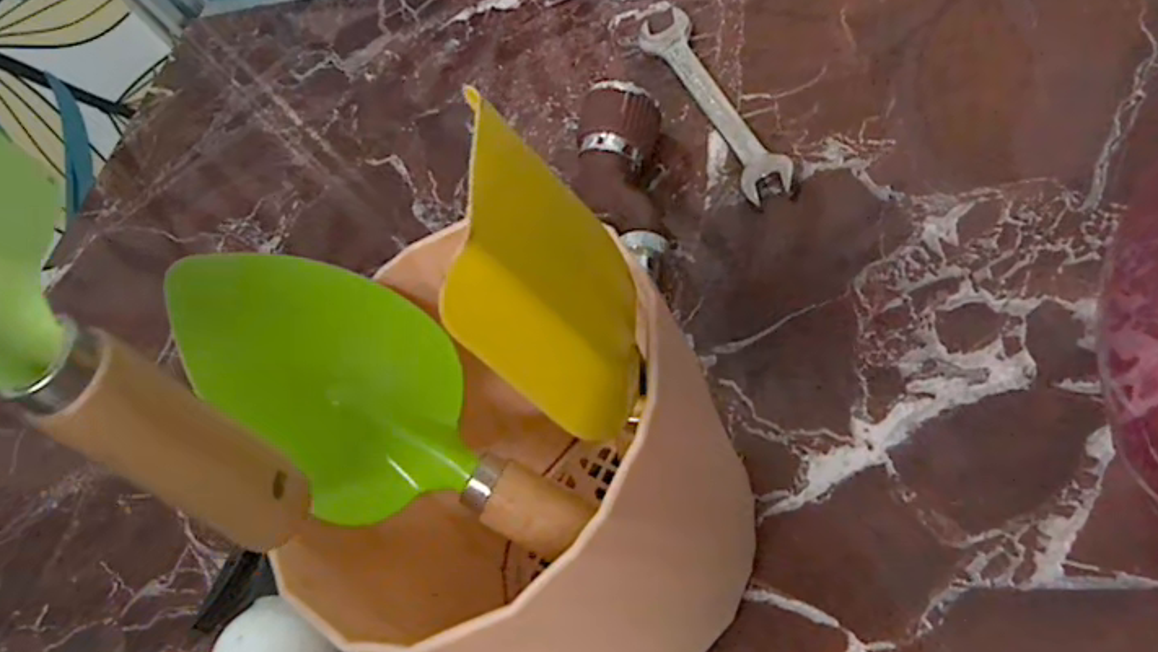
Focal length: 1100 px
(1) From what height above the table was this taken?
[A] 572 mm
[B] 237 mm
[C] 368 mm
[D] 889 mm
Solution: [C] 368 mm
